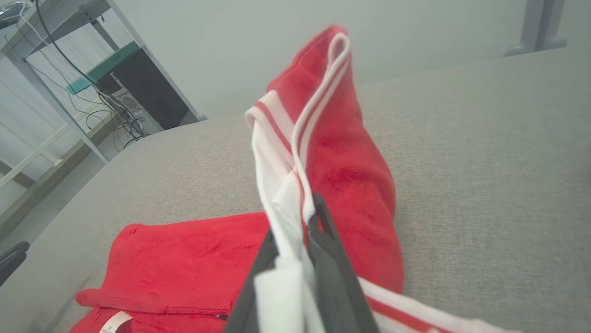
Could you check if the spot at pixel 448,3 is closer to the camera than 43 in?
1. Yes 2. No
1
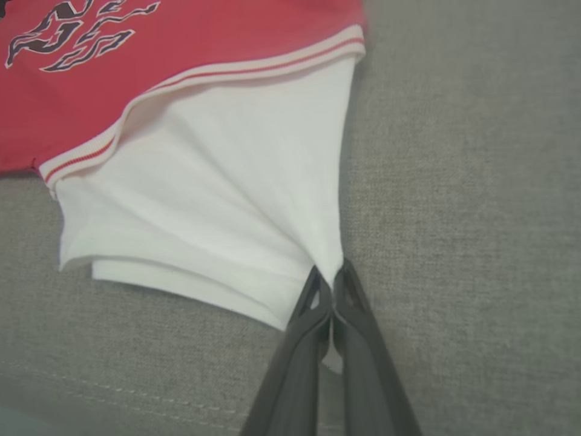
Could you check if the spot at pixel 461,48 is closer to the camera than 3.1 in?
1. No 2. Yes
1
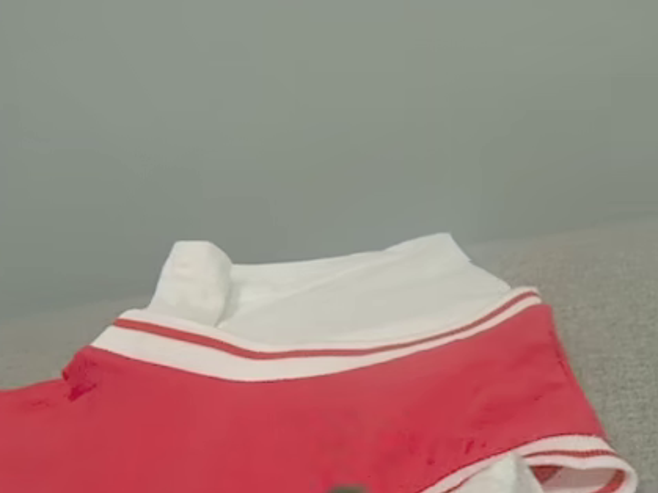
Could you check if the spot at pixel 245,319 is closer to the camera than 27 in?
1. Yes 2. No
1
